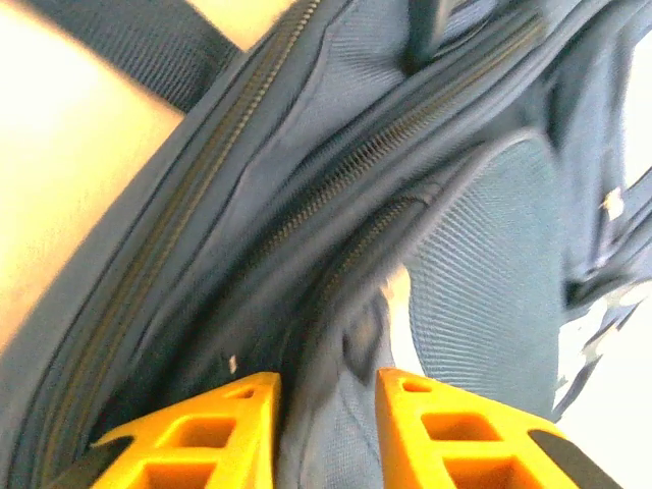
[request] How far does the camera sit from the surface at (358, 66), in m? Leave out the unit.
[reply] 0.092
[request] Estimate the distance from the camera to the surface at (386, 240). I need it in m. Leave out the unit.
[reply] 0.101
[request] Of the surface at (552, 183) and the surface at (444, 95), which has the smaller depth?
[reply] surface at (444, 95)
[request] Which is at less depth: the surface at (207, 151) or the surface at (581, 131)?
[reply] surface at (207, 151)
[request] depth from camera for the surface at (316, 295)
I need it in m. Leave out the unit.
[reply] 0.098
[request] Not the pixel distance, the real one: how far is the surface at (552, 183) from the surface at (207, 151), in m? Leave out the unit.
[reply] 0.132
